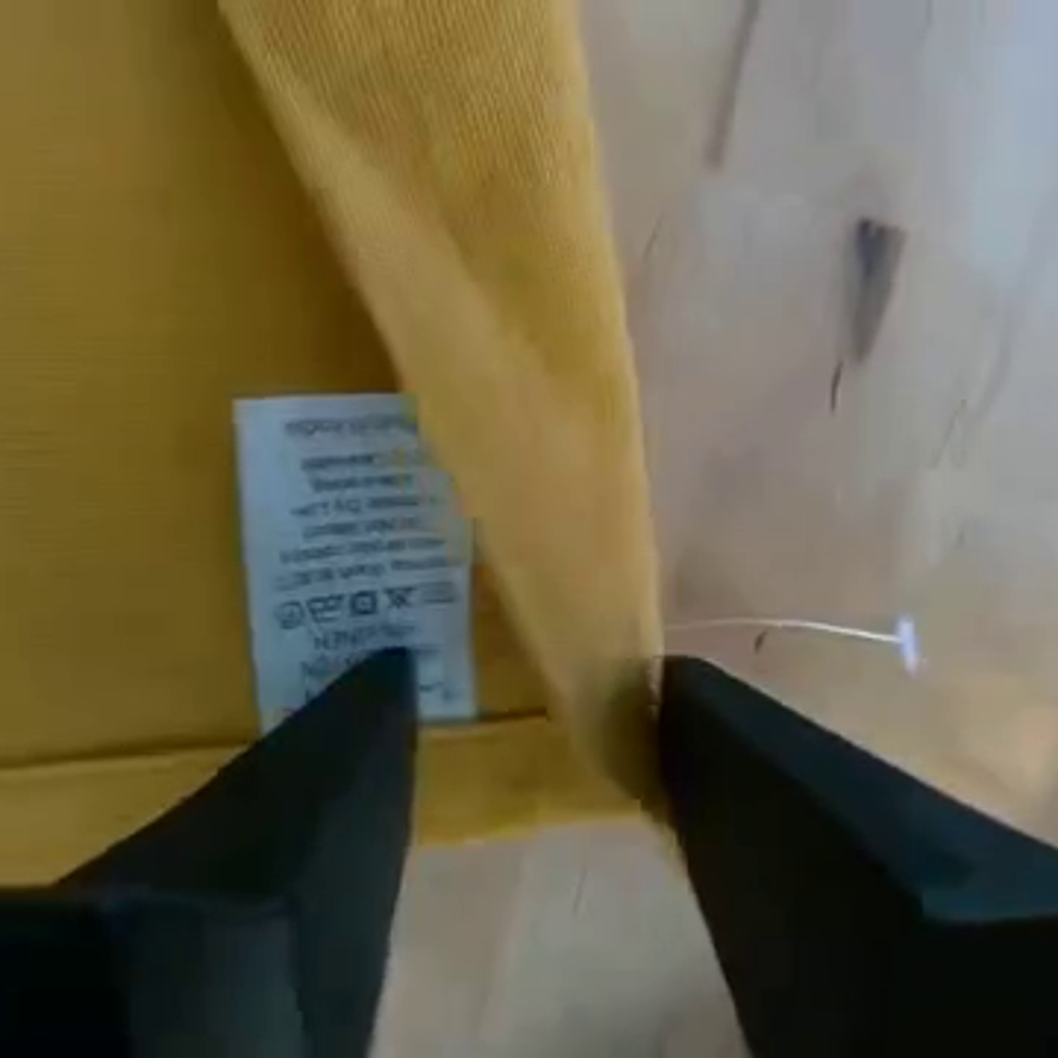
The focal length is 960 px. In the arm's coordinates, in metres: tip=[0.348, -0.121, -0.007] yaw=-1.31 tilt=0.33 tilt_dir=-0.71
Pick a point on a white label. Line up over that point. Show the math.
White label: at (357, 530)
Going straight down, the gripper lands at: (542, 694)
Gap right in the image ≈ -0.021 m
Gap up in the image ≈ 0.020 m
Image right, in the arm's axes = (cos(yaw), sin(yaw)) = (cos(-1.31), sin(-1.31)) = (0.258, -0.966)
Image up, in the arm's axes = (-sin(yaw), cos(yaw)) = (0.966, 0.258)
Move = gap right × image right + gap up × image up = -0.021 × (0.258, -0.966) + 0.020 × (0.966, 0.258) = (0.014, 0.025) m
Goal = tip + move = (0.348, -0.121) + (0.014, 0.025) = (0.362, -0.096) m
Length of the move = √(0.014² + 0.025²) = 0.029 m
Lined up already (within 0.02 m)? 0.029 ≥ 0.02, so no
